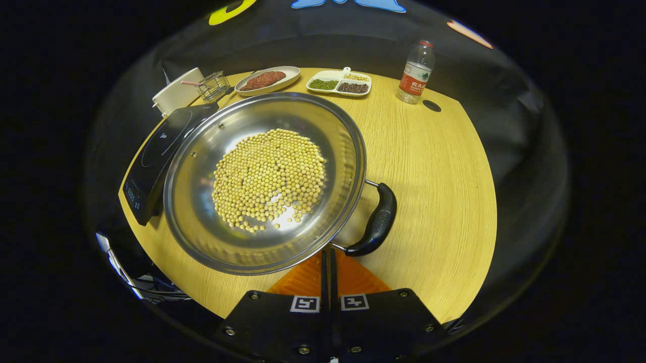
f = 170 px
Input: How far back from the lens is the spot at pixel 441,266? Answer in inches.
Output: 6.2 inches
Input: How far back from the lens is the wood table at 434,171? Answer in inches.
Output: 9.0 inches
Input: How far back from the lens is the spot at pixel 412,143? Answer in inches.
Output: 10.2 inches
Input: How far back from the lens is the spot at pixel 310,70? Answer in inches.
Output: 16.8 inches
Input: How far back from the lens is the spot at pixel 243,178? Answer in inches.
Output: 8.3 inches
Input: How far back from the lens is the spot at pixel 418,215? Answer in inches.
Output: 7.8 inches
